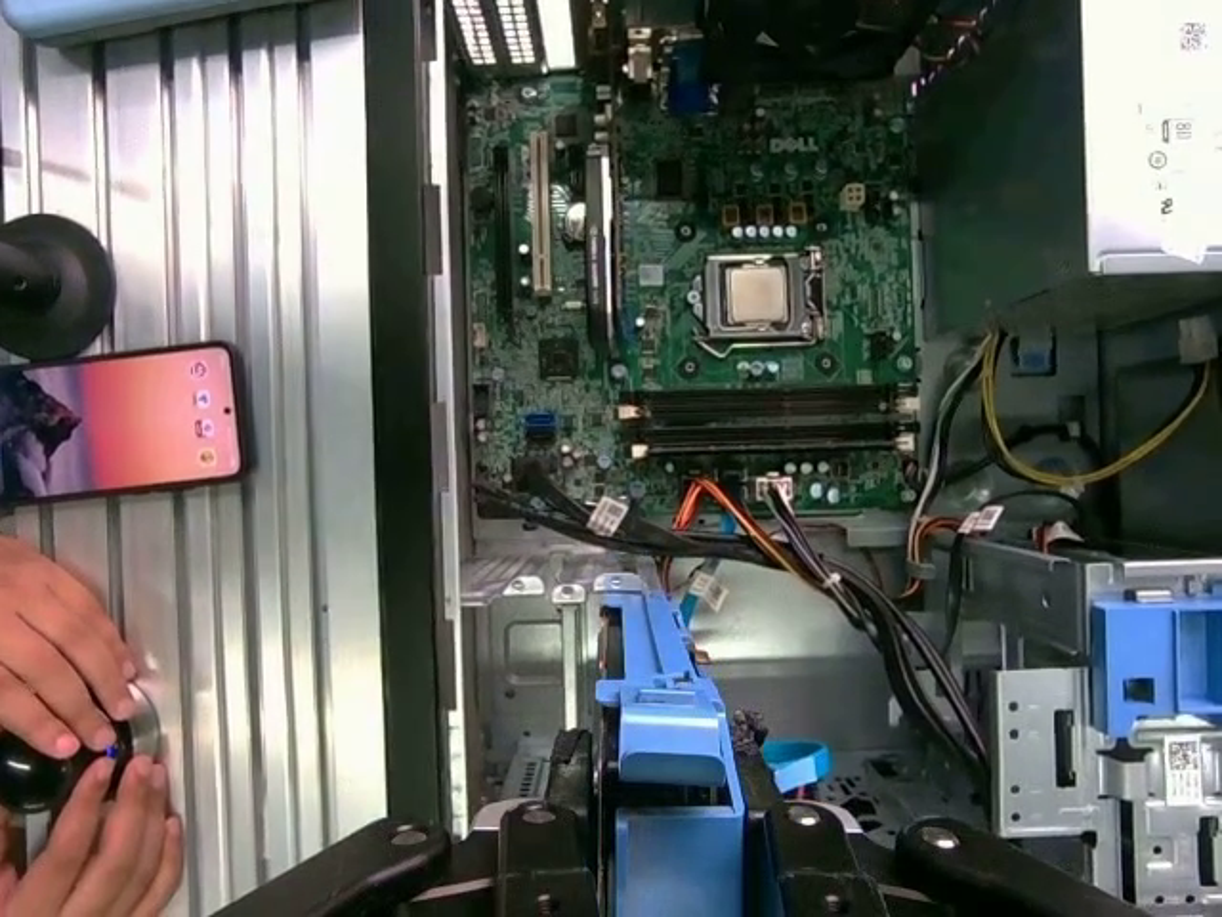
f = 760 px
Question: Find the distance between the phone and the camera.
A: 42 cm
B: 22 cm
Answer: A

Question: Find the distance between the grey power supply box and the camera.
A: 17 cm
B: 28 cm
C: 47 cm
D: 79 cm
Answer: B

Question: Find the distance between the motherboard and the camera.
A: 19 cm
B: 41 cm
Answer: B

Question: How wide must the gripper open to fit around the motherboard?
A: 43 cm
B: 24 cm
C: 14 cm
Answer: B

